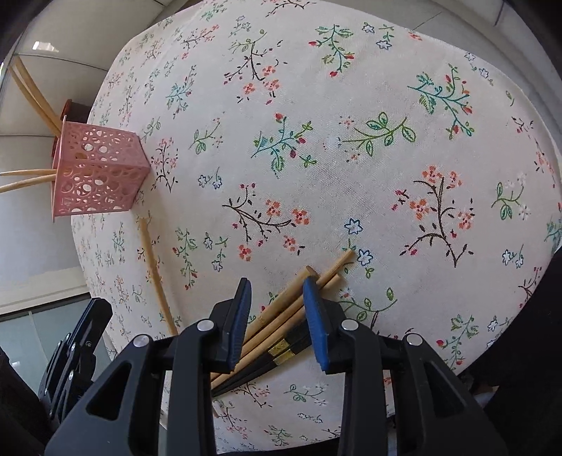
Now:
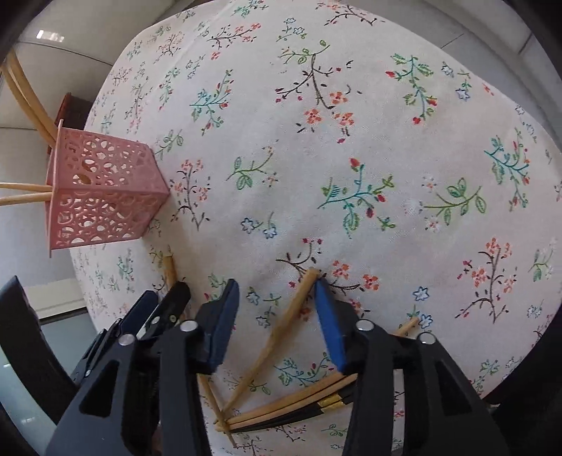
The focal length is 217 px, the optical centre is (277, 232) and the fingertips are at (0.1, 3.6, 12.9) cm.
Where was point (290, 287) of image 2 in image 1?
[234, 228]
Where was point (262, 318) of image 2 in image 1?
[216, 262]
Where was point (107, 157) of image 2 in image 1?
[102, 142]
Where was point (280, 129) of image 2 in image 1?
[225, 103]
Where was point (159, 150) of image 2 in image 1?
[144, 135]
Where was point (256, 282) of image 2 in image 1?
[209, 227]
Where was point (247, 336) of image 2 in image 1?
[206, 283]
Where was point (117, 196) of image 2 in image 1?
[107, 169]
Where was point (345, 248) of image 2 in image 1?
[274, 188]
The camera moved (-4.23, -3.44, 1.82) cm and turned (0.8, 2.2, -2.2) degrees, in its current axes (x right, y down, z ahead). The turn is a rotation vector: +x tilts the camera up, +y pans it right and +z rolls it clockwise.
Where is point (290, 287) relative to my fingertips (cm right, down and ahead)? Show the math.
Same point in image 1: (234, 228)
Lens distortion: small
With the camera's turn undone = (234, 228) rotated by (-0.8, -2.2, 2.2) degrees = (225, 229)
Shift in x = 225 − 290 = -65 px
Pixels from centre = 225 − 277 = -52 px
Depth = (focal length × move right − pixels from centre × move ahead) ÷ shift = (217 × (-4.23) − (-52) × 1.82) ÷ (-65) = (-917.91 − (-94.64)) ÷ (-65) = -823.27 ÷ (-65) = 12.7 cm
Right of the camera = (x − centre x) × depth ÷ focal length = (290 − 277) × 12.7 ÷ 217 = 0.8 cm
Down from the camera = (y − centre y) × depth ÷ focal length = (287 − 232) × 12.7 ÷ 217 = 3.2 cm
Offset = (right, down, depth) − fingertips = (0.8, 3.2, 12.7) − (0.1, 3.6, 12.9) = (0.7, -0.4, -0.2) cm
Would closing now pinch that exact spot? yes
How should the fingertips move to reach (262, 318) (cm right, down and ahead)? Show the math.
Same point in image 1: (216, 262)
Lens distortion: small
With the camera's turn undone = (216, 262) rotated by (-0.8, -2.2, 2.2) degrees = (206, 263)
Shift in x = 206 − 262 = -56 px
Pixels from centre = 206 − 277 = -71 px
Depth = (focal length × move right − pixels from centre × move ahead) ÷ shift = (217 × (-4.23) − (-71) × 1.82) ÷ (-56) = (-917.91 − (-129.22)) ÷ (-56) = -788.69 ÷ (-56) = 14.1 cm
Right of the camera ≈ -1.0 cm
Down from the camera ≈ 6.0 cm
Offset = (right, down, depth) − fingertips = (-1.0, 6.0, 14.1) − (0.1, 3.6, 12.9) = (-1.1, 2.4, 1.2) cm
Would closing now pinch that exact spot? no
